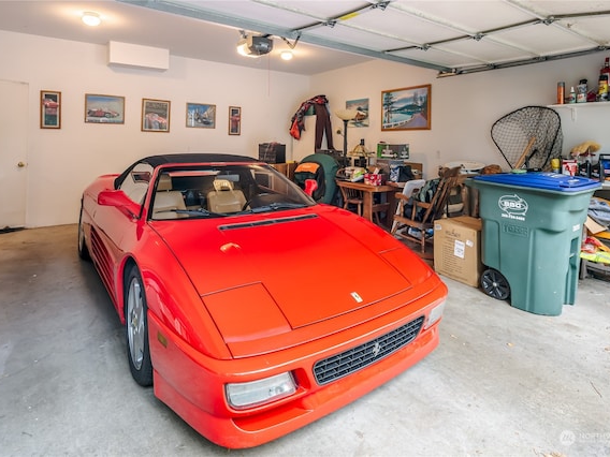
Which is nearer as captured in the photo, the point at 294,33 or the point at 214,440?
the point at 214,440

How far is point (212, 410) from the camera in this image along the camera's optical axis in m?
1.29

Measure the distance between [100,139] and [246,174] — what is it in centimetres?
424

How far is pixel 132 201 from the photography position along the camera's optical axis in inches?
92.3

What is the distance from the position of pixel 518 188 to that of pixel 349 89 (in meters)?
4.55

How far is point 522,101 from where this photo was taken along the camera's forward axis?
4.55m

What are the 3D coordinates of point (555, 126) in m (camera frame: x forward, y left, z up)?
(4.27, -2.79, 1.14)

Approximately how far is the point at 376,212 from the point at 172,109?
12.3ft

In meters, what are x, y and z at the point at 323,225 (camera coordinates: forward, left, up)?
(2.18, -0.11, 0.02)

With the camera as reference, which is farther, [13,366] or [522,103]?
[522,103]

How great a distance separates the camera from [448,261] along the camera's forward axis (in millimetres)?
3615

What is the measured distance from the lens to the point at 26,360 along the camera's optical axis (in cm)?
207

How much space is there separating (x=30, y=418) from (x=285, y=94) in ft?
22.5

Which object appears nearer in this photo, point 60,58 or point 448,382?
point 448,382

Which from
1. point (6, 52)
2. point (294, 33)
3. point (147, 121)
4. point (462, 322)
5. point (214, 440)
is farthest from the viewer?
point (147, 121)

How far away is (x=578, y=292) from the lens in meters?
3.33

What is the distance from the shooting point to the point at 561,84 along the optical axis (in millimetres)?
4041

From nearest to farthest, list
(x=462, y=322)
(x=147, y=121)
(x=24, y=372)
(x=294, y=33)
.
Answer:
(x=24, y=372), (x=462, y=322), (x=294, y=33), (x=147, y=121)

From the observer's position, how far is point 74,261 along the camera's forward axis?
3921 millimetres

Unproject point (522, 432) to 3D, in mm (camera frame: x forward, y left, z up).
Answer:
(1637, -930, -876)

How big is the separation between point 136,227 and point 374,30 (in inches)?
103

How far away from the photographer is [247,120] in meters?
7.08

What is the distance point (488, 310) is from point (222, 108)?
5543mm
